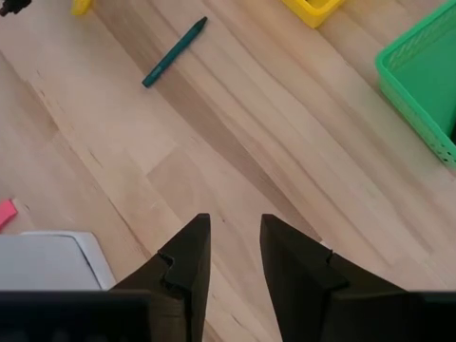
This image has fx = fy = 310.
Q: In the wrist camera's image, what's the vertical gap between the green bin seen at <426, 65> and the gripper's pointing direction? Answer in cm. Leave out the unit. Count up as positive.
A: 5.0
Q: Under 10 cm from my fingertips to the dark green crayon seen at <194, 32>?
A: No
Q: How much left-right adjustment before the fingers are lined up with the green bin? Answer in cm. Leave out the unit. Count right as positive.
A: 16.6
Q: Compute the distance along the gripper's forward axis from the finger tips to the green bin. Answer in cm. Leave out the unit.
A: 16.8
